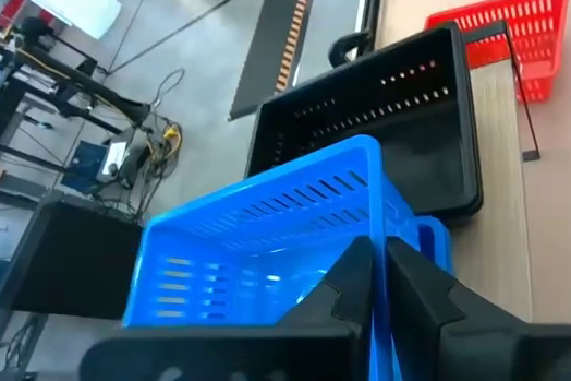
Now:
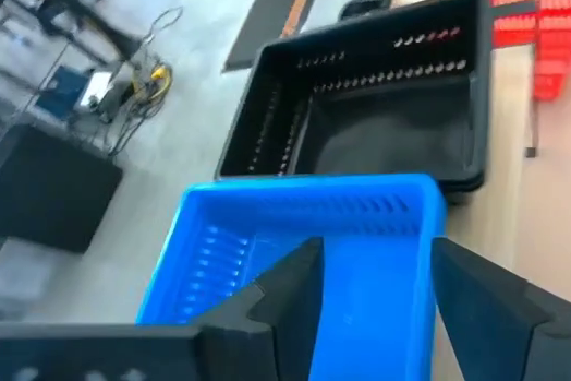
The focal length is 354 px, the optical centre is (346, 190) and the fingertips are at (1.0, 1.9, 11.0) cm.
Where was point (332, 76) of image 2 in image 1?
[328, 120]
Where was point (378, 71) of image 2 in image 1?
[369, 109]
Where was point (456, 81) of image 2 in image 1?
[445, 106]
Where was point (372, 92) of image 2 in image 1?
[368, 128]
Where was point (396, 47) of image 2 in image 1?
[382, 84]
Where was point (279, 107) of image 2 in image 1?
[284, 155]
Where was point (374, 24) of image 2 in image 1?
[360, 67]
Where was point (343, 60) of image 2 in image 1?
[336, 104]
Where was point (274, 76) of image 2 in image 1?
[275, 129]
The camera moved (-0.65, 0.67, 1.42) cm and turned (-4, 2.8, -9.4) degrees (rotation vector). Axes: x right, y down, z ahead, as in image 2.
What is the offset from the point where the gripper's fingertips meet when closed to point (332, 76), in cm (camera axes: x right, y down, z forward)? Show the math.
Match in image 1: (328, 120)
Lens distortion: small
With the camera's turn undone = (328, 120) rotated by (4, -2.8, 9.4) degrees = (324, 90)
Disparity in y = 90 − 76 = 14 px
Pixels from centre = 90 − 190 = -100 px
Depth = (focal length × move down − pixels from centre × move ahead) / disparity = (354 × 0.67 − (-100) × 1.42) / 14 = (237.18 − (-142)) / 14 = 379.18 / 14 = 27.1 cm
Right of the camera = (x − centre x) × depth / focal length = (332 − 346) × 27.1 / 354 = -1.1 cm
Down from the camera = (y − centre y) × depth / focal length = (76 − 190) × 27.1 / 354 = -8.7 cm
From the fingertips = (right, down, depth) − fingertips = (-1.1, -8.7, 27.1) − (1.0, 1.9, 11.0) = (-2.1, -10.6, 16.1) cm
Between the fingers? no
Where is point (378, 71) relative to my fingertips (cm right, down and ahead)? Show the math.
Match in image 1: (369, 109)
Lens distortion: small
With the camera's turn undone = (369, 109) rotated by (4, -2.8, 9.4) degrees = (367, 86)
Disparity in y = 86 − 71 = 15 px
Pixels from centre = 86 − 190 = -104 px
Depth = (focal length × move down − pixels from centre × move ahead) / disparity = (354 × 0.67 − (-104) × 1.42) / 15 = (237.18 − (-147.68)) / 15 = 384.86 / 15 = 25.7 cm
Right of the camera = (x − centre x) × depth / focal length = (378 − 346) × 25.7 / 354 = 2.3 cm
Down from the camera = (y − centre y) × depth / focal length = (71 − 190) × 25.7 / 354 = -8.6 cm
From the fingertips = (right, down, depth) − fingertips = (2.3, -8.6, 25.7) − (1.0, 1.9, 11.0) = (1.3, -10.5, 14.7) cm
Between the fingers? no
